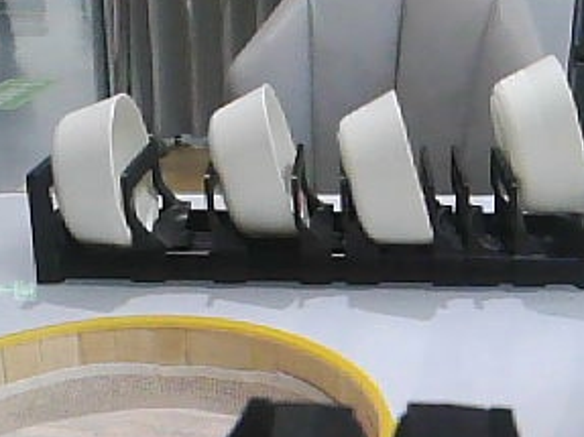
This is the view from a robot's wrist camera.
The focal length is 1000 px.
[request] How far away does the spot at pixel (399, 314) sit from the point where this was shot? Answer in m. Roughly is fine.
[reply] 0.66 meters.
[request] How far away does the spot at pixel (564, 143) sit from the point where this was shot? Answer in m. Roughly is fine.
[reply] 0.68 meters.
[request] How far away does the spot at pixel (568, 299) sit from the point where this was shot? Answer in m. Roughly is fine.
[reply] 0.68 meters.
